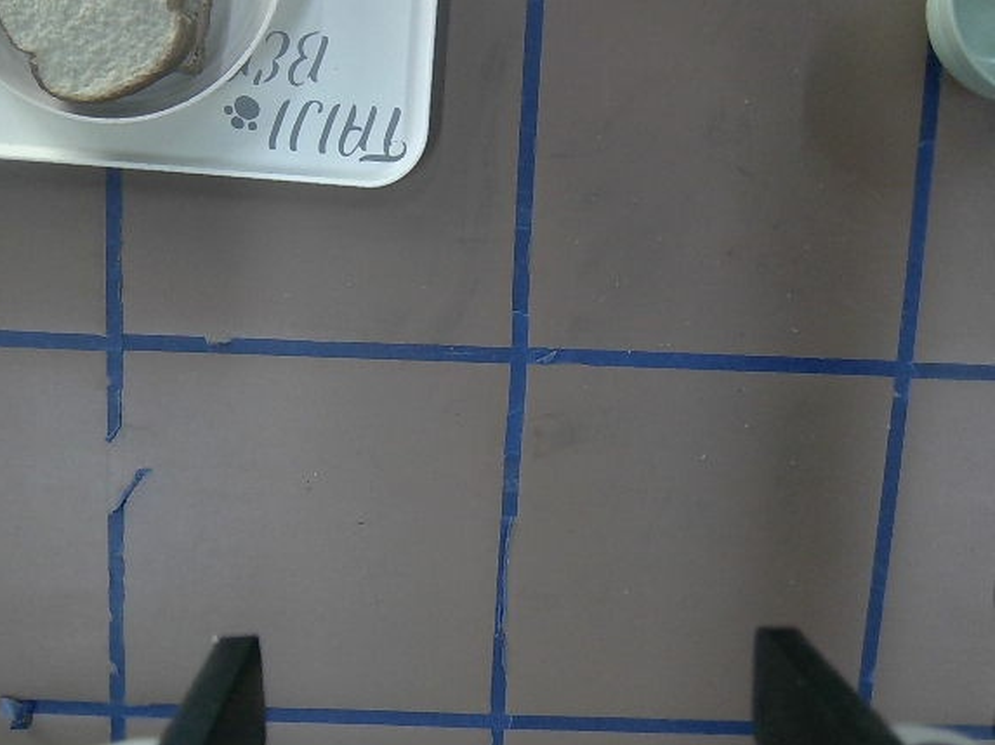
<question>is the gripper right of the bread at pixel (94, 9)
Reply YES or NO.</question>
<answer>YES</answer>
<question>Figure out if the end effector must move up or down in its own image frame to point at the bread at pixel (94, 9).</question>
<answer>Up</answer>
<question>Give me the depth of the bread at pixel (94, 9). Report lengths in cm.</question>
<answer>43.1 cm</answer>
